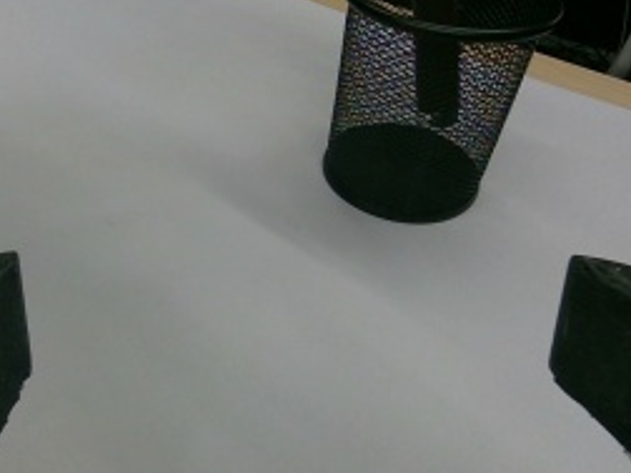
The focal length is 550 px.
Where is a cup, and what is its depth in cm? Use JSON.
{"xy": [429, 76], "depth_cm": 21.7}
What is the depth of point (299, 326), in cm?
22.0
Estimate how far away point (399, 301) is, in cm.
23.0
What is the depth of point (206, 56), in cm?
39.0
